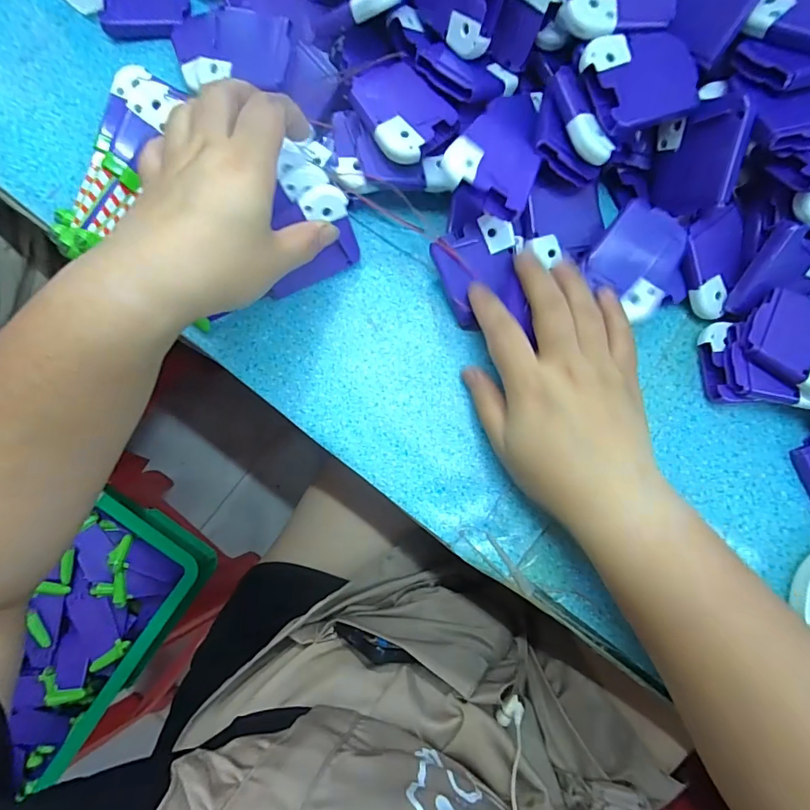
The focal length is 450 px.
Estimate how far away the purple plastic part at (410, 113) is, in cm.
27.2
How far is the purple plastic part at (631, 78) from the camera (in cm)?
25.3
